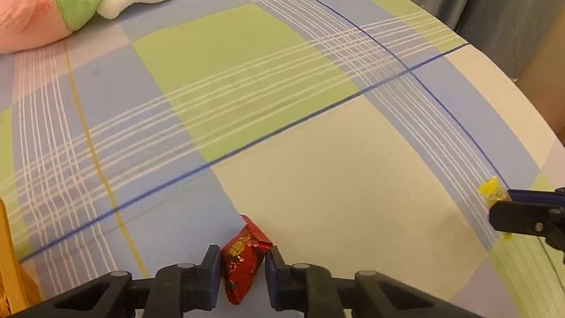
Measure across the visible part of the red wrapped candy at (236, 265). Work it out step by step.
Actual size ≈ 3.8 cm
Endpoints: (224, 289), (258, 227)
Apparent size = √((258 - 224)² + (289 - 227)²) = 71 px
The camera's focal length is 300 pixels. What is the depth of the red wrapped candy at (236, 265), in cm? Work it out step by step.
Distance from the camera = focal length × actual size / apparent size = 300 × 3.8 / 71 = 16.1 cm
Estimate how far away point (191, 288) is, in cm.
10.0
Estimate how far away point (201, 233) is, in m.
0.188
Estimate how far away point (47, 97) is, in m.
0.249
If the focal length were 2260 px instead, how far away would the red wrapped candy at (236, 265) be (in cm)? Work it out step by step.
Distance from the camera = focal length × actual size / apparent size = 2260 × 3.8 / 71 = 121.0 cm
